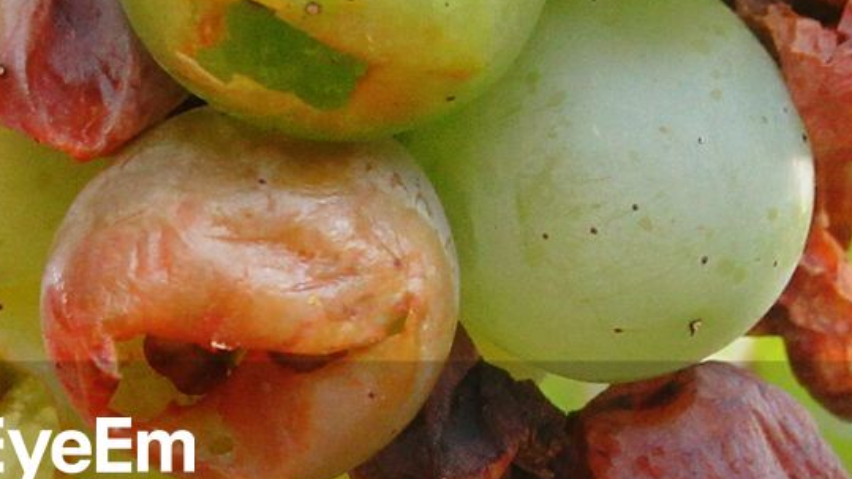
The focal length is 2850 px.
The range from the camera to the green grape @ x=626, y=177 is 126 millimetres.
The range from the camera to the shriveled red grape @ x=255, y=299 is 117 millimetres.
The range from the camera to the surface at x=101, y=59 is 124 millimetres.
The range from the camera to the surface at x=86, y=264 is 119 millimetres.
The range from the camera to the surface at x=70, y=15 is 125 millimetres.
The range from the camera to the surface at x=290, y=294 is 117 millimetres.
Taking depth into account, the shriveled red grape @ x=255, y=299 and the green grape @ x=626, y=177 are 20 millimetres apart.
